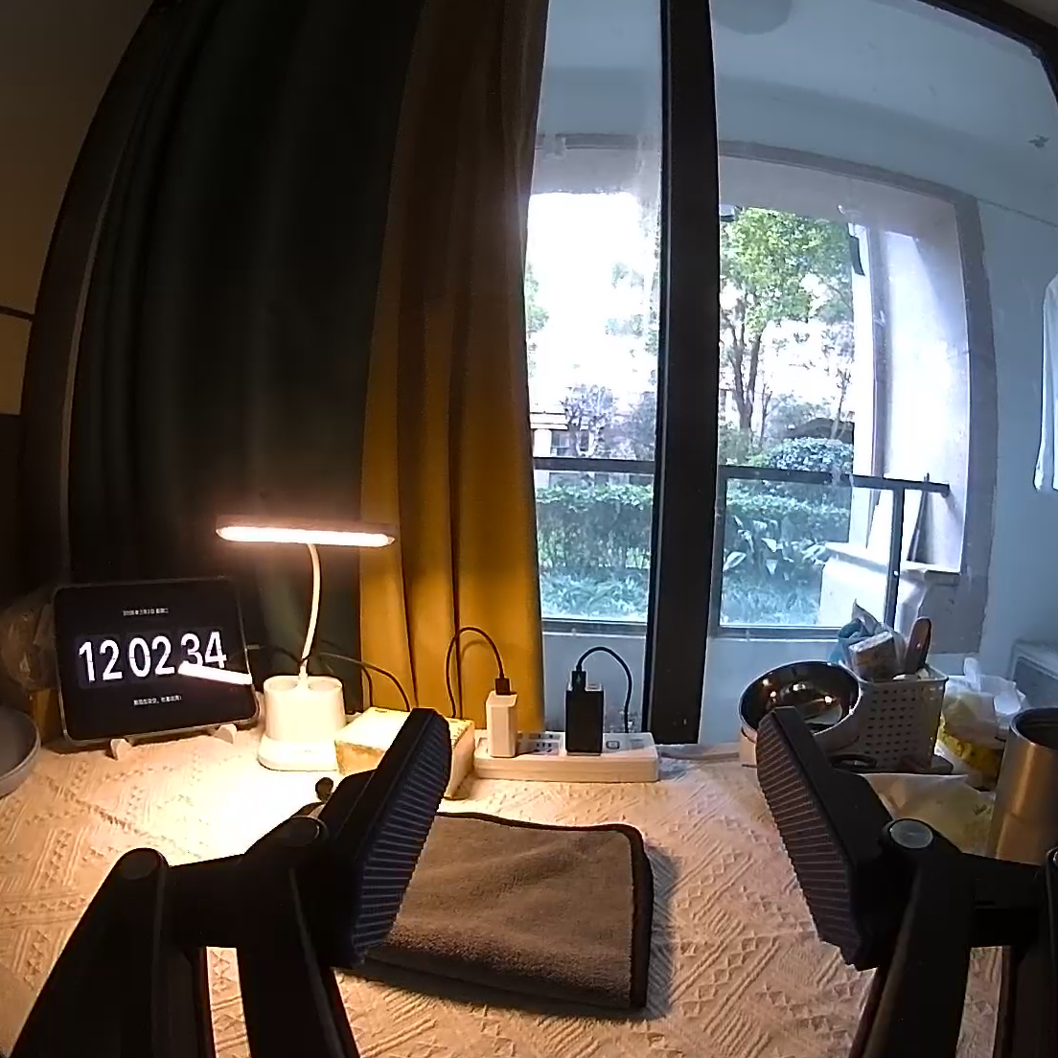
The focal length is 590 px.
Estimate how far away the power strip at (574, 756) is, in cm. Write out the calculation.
True size ≈ 18.3 cm
Endpoints: (474, 754), (657, 759)
Size in pixels = √((657 − 474)² + (759 − 754)²) = 183 px
Depth = focal length × true size / size in pixels = 590 × 18.3 / 183 = 59.0 cm
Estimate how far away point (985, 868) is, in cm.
6.6
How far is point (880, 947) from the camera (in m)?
0.060
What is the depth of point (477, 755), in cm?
55.7
